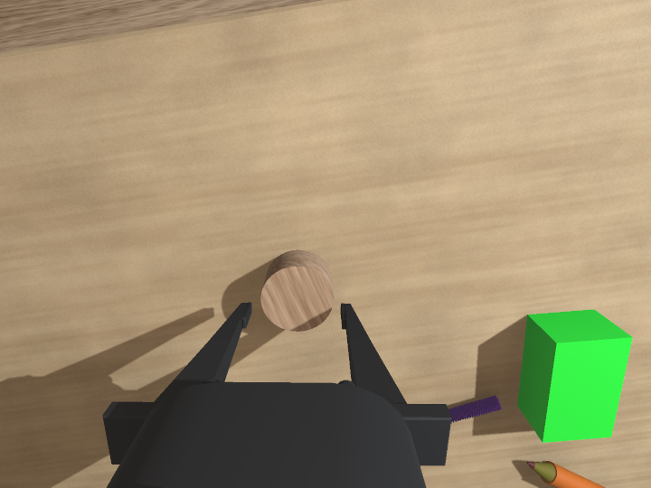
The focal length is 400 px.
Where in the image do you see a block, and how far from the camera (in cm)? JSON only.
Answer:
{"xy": [572, 374], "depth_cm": 18.7}

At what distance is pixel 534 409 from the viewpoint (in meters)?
0.206

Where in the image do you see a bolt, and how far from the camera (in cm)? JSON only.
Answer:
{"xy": [475, 408], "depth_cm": 21.5}

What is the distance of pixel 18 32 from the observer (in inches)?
36.61

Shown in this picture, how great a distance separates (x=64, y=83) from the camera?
16.3cm

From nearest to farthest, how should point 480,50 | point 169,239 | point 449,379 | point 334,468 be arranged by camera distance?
point 334,468, point 480,50, point 169,239, point 449,379

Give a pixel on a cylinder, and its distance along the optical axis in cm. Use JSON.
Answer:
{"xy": [297, 291], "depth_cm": 17.5}

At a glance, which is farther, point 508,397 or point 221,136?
point 508,397

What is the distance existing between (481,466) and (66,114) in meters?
0.284

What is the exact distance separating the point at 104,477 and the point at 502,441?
23.3 centimetres

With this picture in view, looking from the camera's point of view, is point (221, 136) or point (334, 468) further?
point (221, 136)

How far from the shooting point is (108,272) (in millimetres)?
191

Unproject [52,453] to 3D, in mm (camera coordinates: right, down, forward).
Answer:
(-154, 118, 226)

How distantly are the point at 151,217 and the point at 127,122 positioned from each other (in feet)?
0.137

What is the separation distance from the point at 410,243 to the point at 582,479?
18.3cm

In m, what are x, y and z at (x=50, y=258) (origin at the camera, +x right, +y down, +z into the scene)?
(-0.129, 0.007, 0.188)

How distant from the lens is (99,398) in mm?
215

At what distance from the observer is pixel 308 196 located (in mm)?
182

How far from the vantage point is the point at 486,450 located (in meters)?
0.235

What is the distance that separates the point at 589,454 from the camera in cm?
23.9
